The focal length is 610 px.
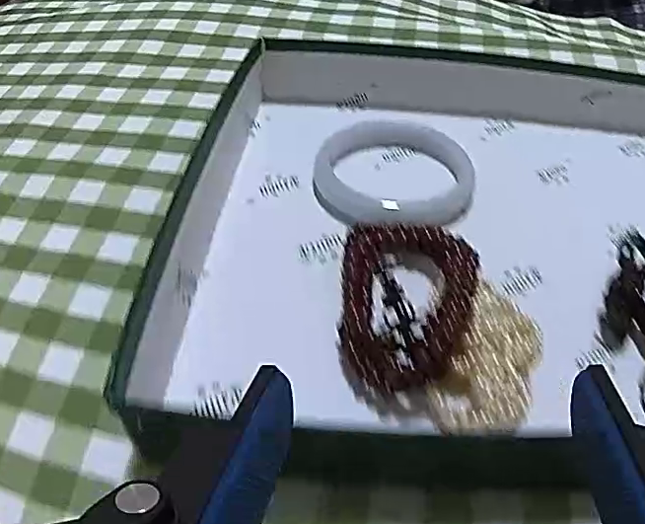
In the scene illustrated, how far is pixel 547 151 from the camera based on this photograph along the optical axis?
0.929ft

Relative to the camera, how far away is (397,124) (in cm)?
28.0

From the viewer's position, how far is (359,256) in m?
0.217

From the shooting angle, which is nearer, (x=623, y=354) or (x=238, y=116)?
(x=623, y=354)

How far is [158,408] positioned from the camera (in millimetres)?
143

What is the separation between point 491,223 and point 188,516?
0.641 ft

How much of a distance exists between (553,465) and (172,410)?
0.099 meters

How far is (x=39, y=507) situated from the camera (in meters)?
0.158

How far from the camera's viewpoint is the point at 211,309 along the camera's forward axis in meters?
0.212

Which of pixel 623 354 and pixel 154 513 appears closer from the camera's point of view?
pixel 154 513

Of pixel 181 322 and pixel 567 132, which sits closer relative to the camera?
pixel 181 322

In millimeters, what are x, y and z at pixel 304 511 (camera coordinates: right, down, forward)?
(-7, 69, 161)

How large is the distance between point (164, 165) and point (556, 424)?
0.661ft

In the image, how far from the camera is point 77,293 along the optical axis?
0.219 metres

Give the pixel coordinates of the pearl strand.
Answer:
[497,351]

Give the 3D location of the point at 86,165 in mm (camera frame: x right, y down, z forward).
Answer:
(-115, -44, 275)

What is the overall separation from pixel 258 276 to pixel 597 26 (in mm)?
419

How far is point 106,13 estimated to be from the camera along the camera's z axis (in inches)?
15.82
